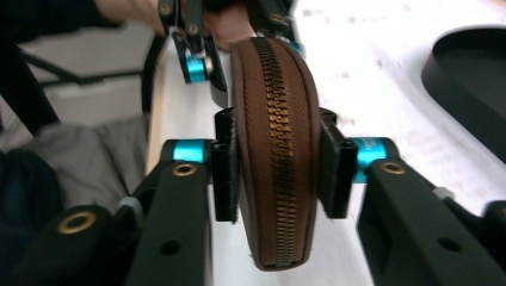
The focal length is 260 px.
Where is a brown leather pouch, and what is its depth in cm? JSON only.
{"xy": [275, 100], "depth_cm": 8.6}
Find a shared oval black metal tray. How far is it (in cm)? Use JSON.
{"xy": [464, 69], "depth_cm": 29.1}
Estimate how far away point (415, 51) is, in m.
0.32
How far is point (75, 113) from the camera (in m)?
1.21
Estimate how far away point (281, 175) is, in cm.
8.6
